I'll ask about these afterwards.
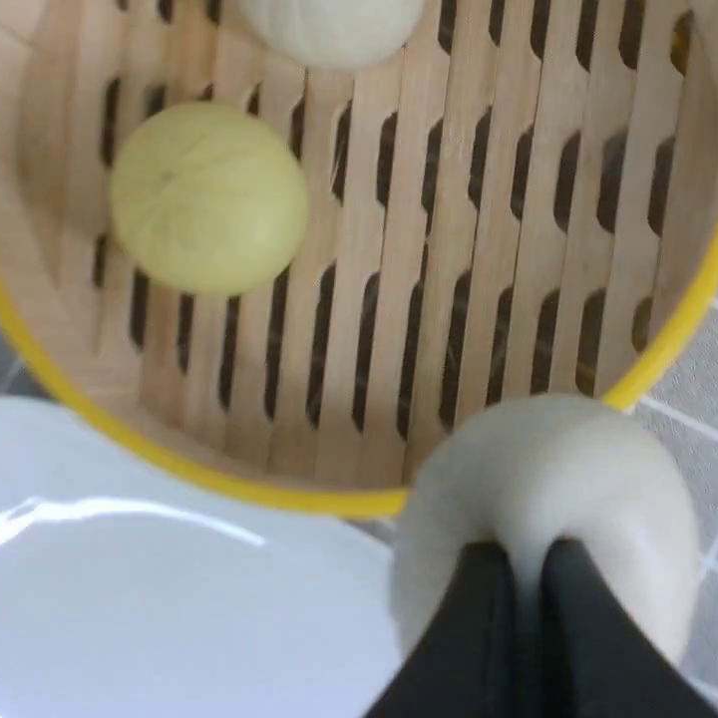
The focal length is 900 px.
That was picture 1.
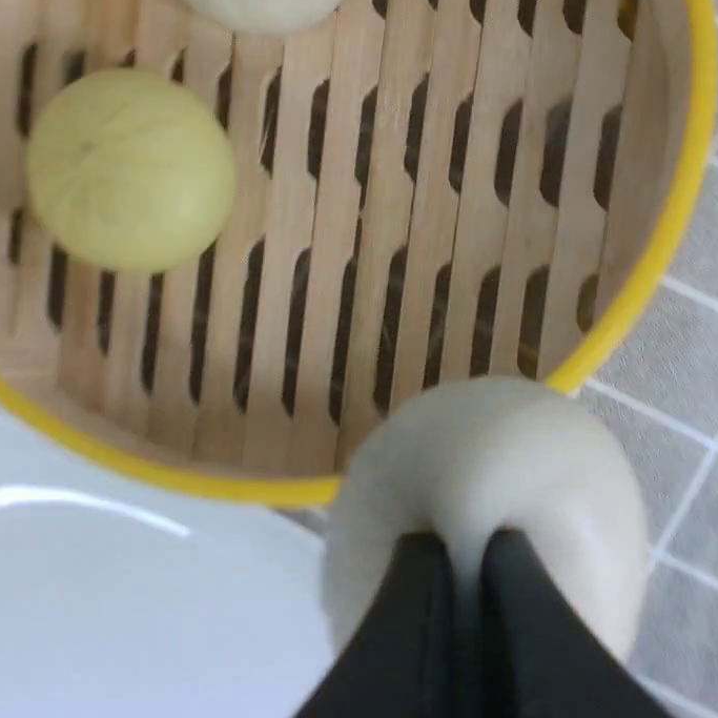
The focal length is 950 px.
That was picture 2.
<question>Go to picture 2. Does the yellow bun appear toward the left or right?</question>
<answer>left</answer>
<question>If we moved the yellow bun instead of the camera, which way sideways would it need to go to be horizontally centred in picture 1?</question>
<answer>right</answer>
